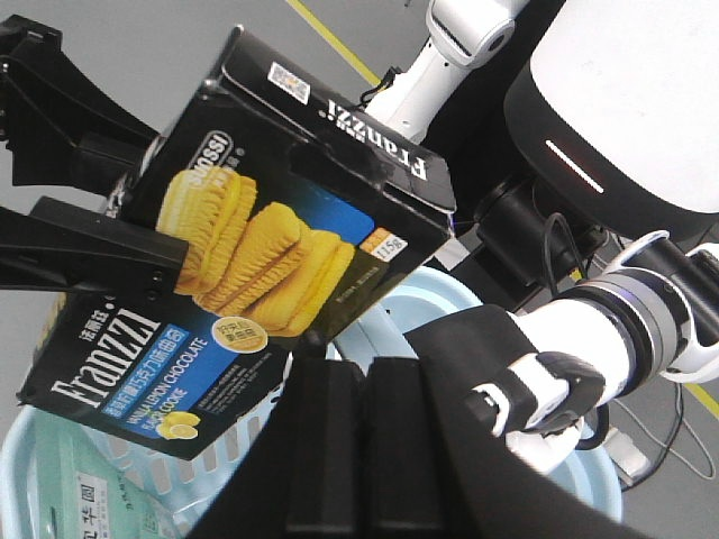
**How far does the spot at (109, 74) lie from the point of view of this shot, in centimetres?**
157 cm

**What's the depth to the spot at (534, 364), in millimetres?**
250 mm

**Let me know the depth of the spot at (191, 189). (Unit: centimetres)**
17 cm

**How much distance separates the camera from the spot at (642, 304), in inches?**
12 in

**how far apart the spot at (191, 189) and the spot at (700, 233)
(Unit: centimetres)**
52 cm

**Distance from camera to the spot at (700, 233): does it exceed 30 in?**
no

